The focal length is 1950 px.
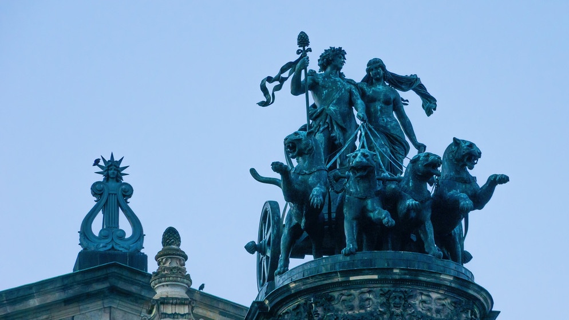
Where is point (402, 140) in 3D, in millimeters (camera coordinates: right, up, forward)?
(2213, 372, 36594)

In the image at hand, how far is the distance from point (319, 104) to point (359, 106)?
3.13 ft

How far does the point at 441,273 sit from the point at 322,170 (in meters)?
2.89

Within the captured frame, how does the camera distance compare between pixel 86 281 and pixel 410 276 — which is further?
pixel 86 281

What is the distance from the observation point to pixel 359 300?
107 ft

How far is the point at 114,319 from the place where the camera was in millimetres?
43344

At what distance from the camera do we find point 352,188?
33531 millimetres

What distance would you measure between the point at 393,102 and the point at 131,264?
32.3 ft

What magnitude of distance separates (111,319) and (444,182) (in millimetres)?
11894

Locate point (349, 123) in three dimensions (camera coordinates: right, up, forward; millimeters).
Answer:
(1233, 690, 36906)

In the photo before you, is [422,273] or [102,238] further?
[102,238]

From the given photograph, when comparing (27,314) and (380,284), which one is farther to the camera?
(27,314)

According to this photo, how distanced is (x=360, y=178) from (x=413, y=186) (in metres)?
0.96

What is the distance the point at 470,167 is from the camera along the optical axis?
1351 inches

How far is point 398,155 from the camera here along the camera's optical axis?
119ft

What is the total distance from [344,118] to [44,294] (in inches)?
380

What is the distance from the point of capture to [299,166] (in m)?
34.0

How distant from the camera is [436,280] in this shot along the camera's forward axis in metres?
32.7

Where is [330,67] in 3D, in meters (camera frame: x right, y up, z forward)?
(0.88, 1.77, 37.56)

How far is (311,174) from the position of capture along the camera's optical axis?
111 feet

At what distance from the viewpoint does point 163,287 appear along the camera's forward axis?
36.3 metres
